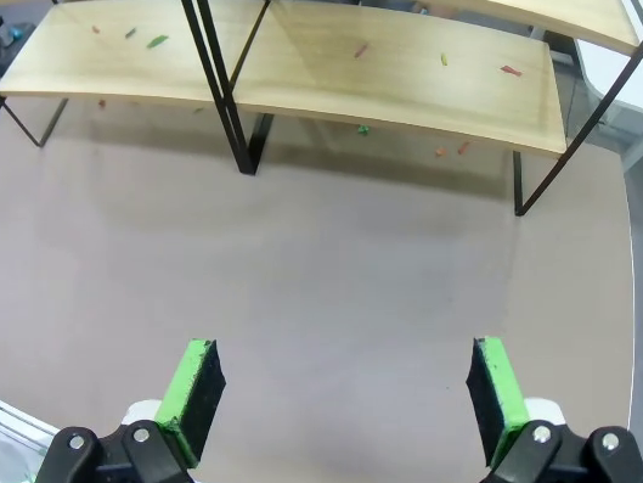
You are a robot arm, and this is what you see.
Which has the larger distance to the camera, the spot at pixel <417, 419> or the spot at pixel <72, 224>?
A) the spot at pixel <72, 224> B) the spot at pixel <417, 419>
A
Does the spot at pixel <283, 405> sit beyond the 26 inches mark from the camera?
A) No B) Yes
A
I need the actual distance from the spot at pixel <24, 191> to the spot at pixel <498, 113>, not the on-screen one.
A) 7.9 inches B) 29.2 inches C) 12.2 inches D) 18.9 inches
B
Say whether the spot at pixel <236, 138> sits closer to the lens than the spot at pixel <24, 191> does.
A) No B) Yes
B
